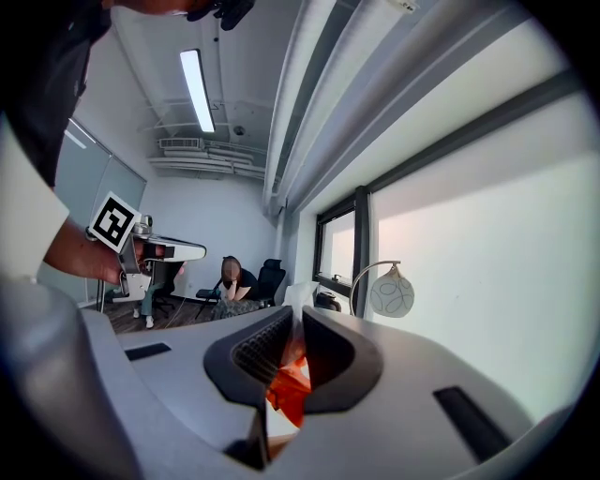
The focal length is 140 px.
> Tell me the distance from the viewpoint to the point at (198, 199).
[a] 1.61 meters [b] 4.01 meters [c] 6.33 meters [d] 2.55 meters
d
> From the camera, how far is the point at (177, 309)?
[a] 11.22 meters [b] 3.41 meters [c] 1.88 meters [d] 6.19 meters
c
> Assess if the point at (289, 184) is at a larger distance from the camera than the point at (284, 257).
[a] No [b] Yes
a
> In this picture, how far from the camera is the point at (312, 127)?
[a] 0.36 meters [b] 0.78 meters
b
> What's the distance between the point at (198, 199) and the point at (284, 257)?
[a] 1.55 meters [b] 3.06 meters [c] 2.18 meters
c
